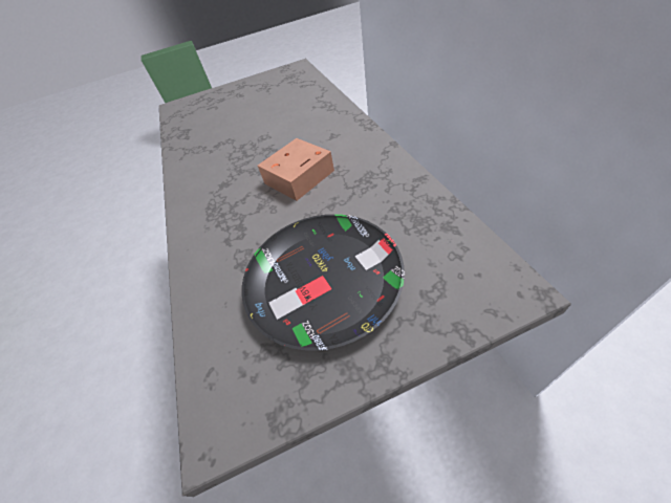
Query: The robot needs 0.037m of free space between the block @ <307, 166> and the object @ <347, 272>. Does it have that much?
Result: Yes.
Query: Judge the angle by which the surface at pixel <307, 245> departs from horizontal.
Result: Around 0 degrees.
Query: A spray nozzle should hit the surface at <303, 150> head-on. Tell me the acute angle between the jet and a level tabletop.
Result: Around 90 degrees.
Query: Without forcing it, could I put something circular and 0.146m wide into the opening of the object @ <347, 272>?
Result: Yes.
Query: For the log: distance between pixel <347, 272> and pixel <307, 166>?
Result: Around 0.248m.
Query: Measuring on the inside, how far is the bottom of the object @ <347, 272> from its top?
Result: Around 0.019m.
